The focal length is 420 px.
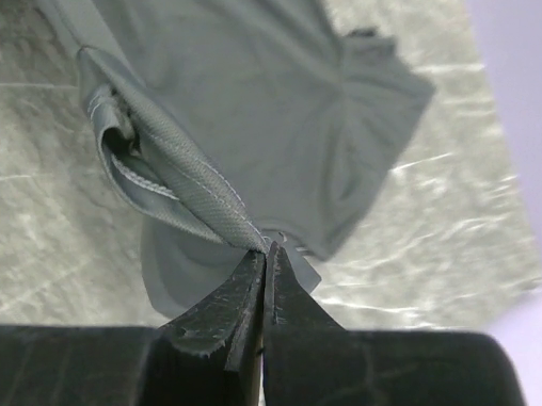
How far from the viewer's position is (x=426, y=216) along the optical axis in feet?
1.714

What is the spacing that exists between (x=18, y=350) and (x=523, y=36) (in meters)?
0.618

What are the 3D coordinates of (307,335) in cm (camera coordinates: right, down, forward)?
(0.3, 1.1, 3.4)

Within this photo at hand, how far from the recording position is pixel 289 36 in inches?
17.53

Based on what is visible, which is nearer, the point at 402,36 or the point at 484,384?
the point at 484,384

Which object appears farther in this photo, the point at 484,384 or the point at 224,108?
the point at 224,108

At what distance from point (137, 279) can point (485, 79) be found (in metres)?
0.514

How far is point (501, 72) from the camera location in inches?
21.53

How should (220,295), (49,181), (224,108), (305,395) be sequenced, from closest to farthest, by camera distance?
(305,395)
(220,295)
(49,181)
(224,108)

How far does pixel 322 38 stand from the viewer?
46.2 centimetres

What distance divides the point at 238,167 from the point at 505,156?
39.7 cm

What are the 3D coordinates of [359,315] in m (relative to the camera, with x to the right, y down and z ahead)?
(0.102, 0.131, 0.483)

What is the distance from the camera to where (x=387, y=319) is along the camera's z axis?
500mm

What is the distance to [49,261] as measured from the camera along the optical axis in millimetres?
357

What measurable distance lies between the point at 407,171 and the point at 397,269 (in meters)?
0.120

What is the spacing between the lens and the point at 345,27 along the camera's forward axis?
47.3 cm

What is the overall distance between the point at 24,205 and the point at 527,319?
64.3cm

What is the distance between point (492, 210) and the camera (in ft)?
1.875

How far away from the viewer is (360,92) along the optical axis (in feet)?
1.580

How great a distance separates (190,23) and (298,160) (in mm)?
172

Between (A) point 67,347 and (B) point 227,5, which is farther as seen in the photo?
(B) point 227,5

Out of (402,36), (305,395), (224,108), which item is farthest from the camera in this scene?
(402,36)

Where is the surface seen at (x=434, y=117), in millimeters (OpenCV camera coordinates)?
(209, -109, 527)
